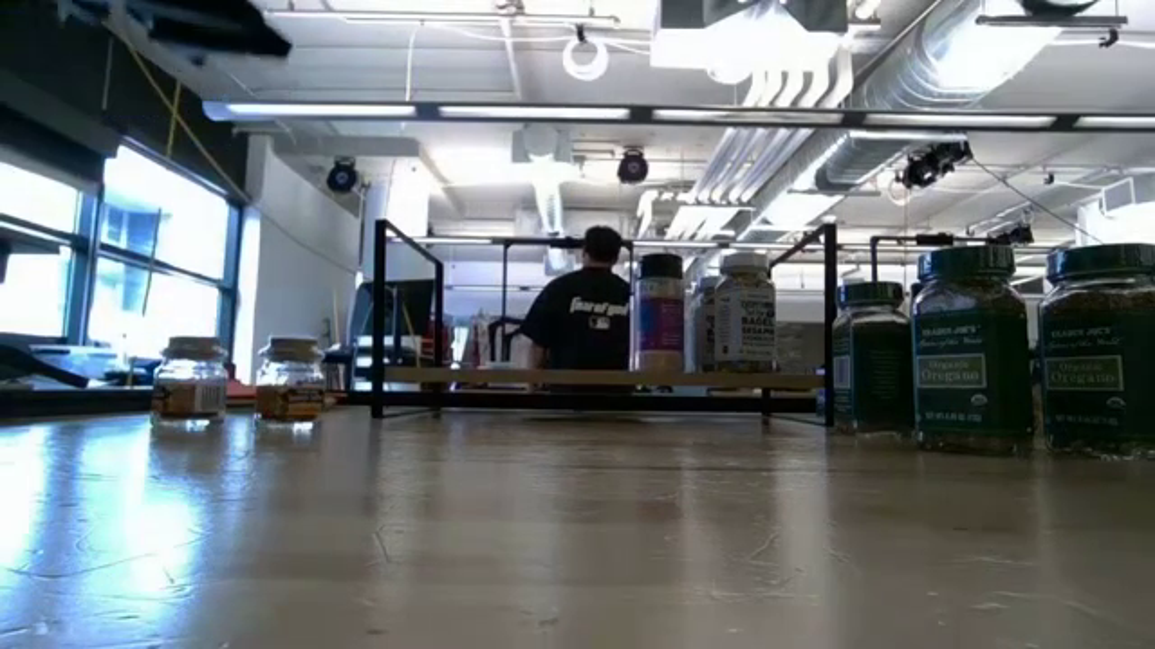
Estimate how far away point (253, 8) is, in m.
0.278
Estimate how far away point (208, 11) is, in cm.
27.3
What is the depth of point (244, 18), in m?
0.278
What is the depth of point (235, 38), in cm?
31.5
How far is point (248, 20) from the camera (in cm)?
27.9
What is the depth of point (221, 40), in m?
0.315
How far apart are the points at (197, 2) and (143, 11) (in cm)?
8.0
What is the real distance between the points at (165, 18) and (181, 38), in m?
0.012
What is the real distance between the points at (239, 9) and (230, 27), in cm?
4.8
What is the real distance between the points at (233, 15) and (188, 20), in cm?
6.4
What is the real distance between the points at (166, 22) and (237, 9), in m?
0.074
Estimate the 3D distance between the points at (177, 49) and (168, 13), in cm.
2.8
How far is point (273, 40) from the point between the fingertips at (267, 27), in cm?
1.8
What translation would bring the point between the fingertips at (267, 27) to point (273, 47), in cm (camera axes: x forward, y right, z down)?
1.7, -0.6, 0.2
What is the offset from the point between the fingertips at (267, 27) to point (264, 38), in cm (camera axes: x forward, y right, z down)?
1.6, -1.0, -0.2
